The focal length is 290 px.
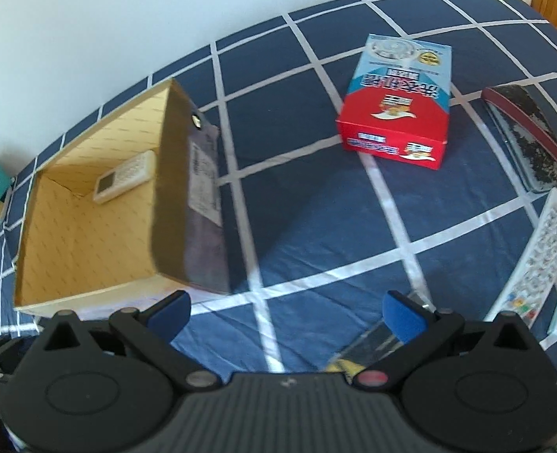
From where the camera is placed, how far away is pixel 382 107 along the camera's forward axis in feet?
0.85

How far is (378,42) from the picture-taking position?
292 mm

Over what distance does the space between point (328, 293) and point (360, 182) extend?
120 millimetres

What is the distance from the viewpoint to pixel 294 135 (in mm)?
345

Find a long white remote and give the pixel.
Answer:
[542, 252]

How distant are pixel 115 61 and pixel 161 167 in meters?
0.44

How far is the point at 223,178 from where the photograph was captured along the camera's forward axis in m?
0.36

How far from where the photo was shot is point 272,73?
39.7cm

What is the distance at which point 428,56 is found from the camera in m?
0.26

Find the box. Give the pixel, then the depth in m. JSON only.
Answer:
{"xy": [196, 196], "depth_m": 0.290}

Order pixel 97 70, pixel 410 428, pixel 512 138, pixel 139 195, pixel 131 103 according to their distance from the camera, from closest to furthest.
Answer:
pixel 410 428 < pixel 512 138 < pixel 131 103 < pixel 139 195 < pixel 97 70

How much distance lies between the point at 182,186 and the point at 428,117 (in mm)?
249

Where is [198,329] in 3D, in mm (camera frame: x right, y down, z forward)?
(-90, 115, 302)

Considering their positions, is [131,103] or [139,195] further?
[139,195]

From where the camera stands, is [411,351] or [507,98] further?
[507,98]

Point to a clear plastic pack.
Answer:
[373,344]

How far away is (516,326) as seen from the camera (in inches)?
2.47

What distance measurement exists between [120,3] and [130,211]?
400 millimetres

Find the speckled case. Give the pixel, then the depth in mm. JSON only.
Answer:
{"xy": [526, 138], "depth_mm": 227}

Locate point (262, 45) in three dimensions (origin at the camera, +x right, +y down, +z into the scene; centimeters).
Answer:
(-3.0, -30.9, 43.2)

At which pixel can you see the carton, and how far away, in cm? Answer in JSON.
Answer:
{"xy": [400, 103], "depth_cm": 25.5}

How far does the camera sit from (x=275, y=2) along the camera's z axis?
43.3cm
